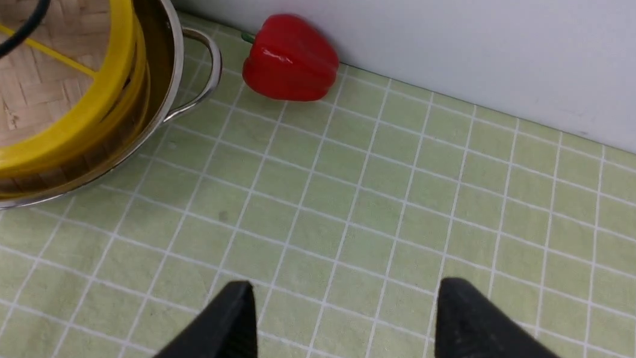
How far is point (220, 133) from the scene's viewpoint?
538mm

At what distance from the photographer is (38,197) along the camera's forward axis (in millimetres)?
418

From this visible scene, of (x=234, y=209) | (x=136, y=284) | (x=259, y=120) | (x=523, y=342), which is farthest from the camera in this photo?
(x=259, y=120)

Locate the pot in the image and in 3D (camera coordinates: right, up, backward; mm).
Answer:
(173, 41), at (-129, 123, -491)

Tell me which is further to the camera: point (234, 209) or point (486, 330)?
point (234, 209)

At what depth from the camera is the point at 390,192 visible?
1.751ft

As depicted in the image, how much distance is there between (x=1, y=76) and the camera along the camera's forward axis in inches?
16.72

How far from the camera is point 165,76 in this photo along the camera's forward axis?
0.490 metres

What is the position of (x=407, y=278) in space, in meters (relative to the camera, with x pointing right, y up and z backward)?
(0.082, -0.091, -0.500)

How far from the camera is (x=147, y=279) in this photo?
1.551 feet

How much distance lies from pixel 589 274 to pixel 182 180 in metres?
0.399

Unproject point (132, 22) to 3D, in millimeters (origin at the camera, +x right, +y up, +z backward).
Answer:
(-148, 125, -440)

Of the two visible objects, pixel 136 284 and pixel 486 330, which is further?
pixel 136 284

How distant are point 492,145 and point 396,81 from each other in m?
0.123

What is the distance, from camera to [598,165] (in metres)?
0.576

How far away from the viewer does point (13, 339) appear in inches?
17.34

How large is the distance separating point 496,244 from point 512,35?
0.641 feet

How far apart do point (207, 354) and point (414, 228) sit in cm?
45.0
